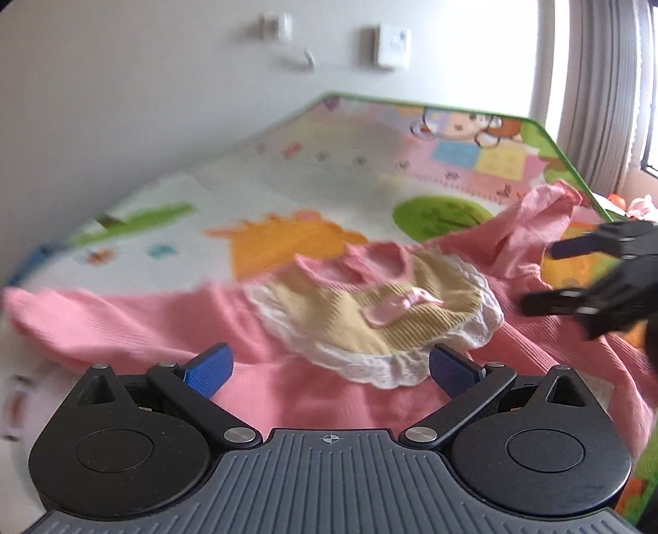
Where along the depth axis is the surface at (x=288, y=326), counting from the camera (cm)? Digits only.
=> 25.7
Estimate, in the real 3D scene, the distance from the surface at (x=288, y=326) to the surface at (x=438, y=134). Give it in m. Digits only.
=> 0.590
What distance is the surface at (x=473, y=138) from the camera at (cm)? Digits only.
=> 58.2
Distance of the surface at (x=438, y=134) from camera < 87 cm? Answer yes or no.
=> Yes
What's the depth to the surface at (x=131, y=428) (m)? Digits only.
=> 0.055
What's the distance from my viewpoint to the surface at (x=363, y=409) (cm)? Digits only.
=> 18.5
